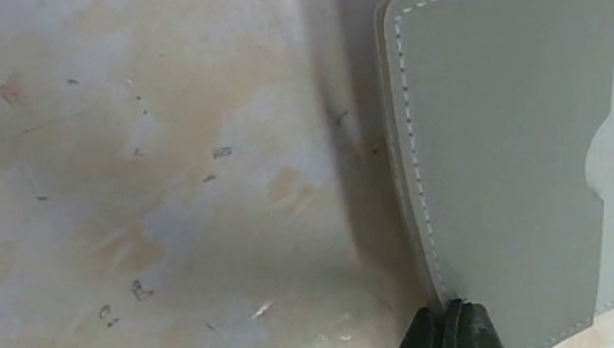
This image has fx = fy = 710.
The surface at (x=146, y=189) lies at roughly 0.125 m from the camera.
The z-distance from the camera to the surface at (x=104, y=311) is 0.130 m.
Relative to the camera, the surface at (x=537, y=4) sits at a depth of 0.130 m.
Looking through the camera, the surface at (x=274, y=235) is about 0.137 m away.
